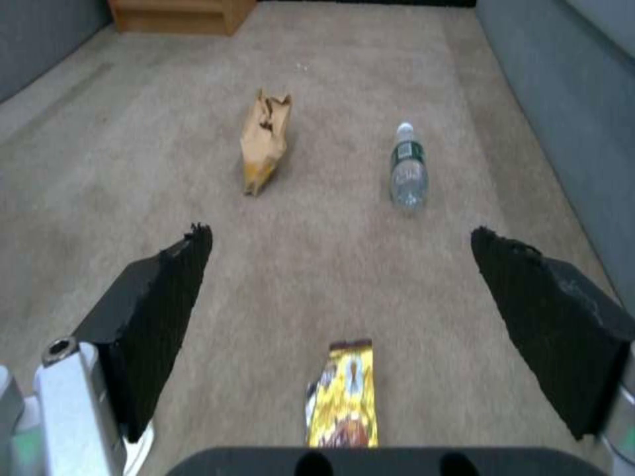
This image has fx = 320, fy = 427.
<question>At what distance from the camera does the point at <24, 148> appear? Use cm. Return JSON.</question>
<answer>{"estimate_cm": 65.0}</answer>
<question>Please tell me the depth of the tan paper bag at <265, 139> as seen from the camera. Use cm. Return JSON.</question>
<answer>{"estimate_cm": 56.3}</answer>
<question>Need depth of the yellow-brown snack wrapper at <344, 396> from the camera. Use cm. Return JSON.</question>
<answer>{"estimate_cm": 33.0}</answer>
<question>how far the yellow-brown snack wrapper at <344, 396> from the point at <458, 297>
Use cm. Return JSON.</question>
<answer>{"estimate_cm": 19.4}</answer>
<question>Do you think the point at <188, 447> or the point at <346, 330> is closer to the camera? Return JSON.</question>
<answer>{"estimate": "point at <188, 447>"}</answer>
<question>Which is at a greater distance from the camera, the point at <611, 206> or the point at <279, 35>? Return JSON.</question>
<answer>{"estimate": "point at <279, 35>"}</answer>
